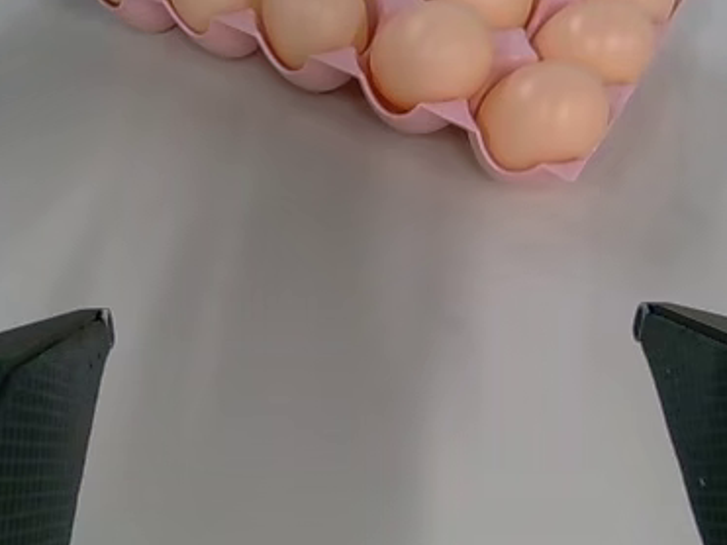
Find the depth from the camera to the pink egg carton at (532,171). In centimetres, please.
The pink egg carton at (532,171) sits about 25.1 centimetres away.
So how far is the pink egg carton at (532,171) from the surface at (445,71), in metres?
That's roughly 0.043 metres.
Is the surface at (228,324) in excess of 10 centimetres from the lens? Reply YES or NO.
YES
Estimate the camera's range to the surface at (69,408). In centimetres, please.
About 8.7 centimetres from the camera.
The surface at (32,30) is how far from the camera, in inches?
The depth is 12.7 inches.
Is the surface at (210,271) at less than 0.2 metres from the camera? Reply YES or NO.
NO
